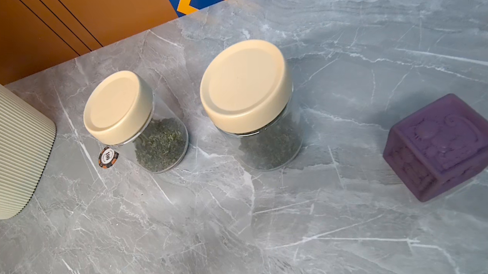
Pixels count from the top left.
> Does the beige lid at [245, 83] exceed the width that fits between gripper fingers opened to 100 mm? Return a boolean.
false
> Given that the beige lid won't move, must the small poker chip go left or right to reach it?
right
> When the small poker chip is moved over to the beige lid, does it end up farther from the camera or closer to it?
closer
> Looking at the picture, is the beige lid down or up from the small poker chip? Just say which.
up
